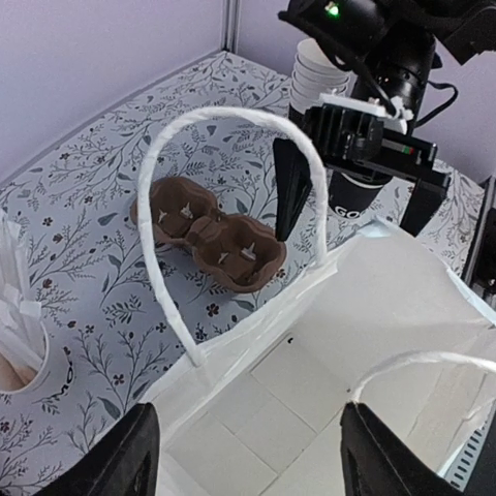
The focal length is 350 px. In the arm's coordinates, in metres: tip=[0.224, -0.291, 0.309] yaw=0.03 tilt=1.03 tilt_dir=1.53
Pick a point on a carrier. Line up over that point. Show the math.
Carrier: pixel (211, 233)
Where the gripper would land: (218, 441)
Gap right in the picture: about -0.020 m
Gap up in the picture: about 0.247 m
Picture right, in the arm's axes = (cos(yaw), sin(yaw)) = (cos(0.03), sin(0.03)) = (1.000, 0.030)
Picture up, in the arm's axes = (-sin(yaw), cos(yaw)) = (-0.030, 1.000)
Move = gap right * picture right + gap up * picture up = -0.020 * (1.000, 0.030) + 0.247 * (-0.030, 1.000) = (-0.027, 0.246) m
Goal = tip + move = (0.224, -0.291) + (-0.027, 0.246) = (0.197, -0.045) m
Distance to move = sqrt((-0.027)^2 + 0.246^2) = 0.247 m
Lined up already (within 0.02 m)? 0.247 >= 0.02, so no
